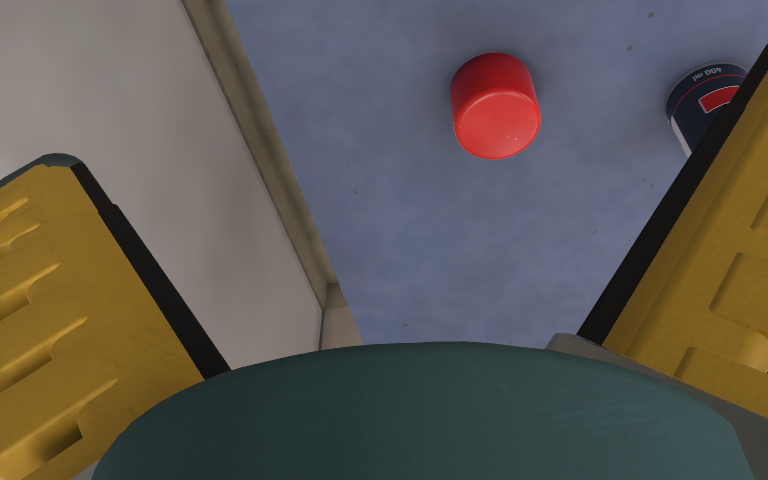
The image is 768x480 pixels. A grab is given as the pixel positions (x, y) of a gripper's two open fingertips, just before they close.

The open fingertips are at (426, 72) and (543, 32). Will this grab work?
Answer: No

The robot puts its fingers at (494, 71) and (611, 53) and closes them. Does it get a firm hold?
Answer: No

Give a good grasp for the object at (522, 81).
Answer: [[438, 115], [549, 90]]

